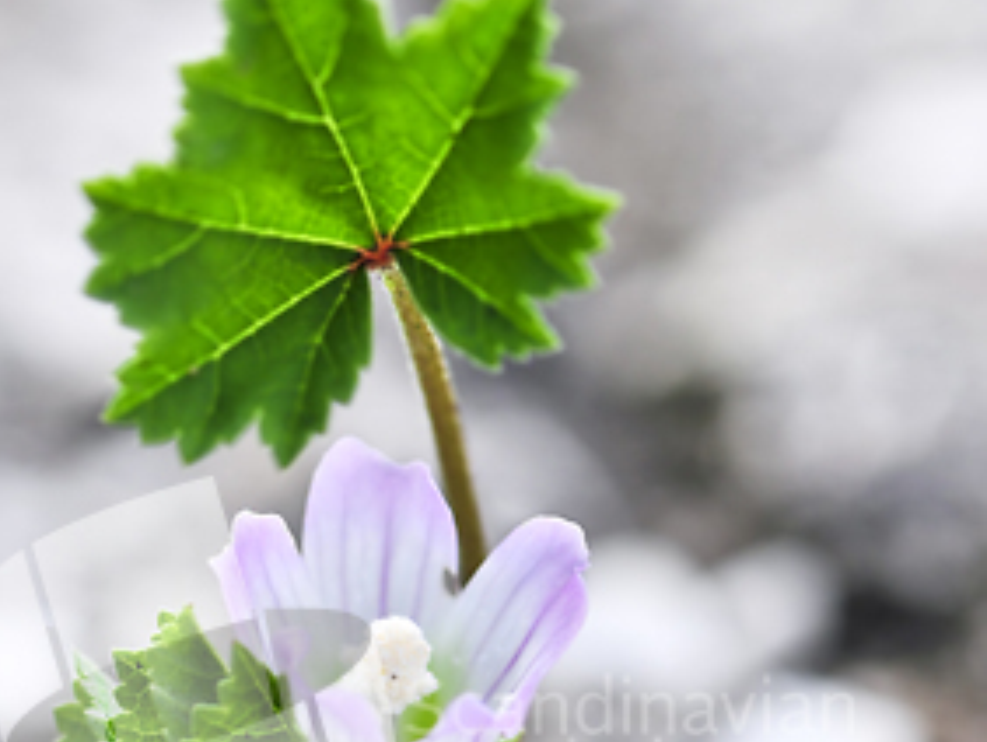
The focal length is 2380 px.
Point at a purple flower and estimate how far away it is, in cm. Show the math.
Position in the image: (414, 617)
Edge pixels: (306, 509), (519, 729)
Span in pixels = sqrt((519 - 306)^2 + (729 - 509)^2) = 306 px
Real span ≈ 1.3 cm
Distance from the camera = focal length * real span / span in pixels = 2380 * 1.3 / 306 = 10.1 cm
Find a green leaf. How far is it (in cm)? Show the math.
Position in the image: (341, 201)
Edge pixels: (110, 411), (544, 12)
Span in pixels = sqrt((544 - 110)^2 + (411 - 12)^2) = 590 px
Real span ≈ 2.5 cm
Distance from the camera = focal length * real span / span in pixels = 2380 * 2.5 / 590 = 10.1 cm
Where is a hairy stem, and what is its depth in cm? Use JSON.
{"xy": [470, 561], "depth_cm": 10.8}
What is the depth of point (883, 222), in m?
0.204
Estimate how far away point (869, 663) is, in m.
0.170
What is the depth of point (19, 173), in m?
0.211
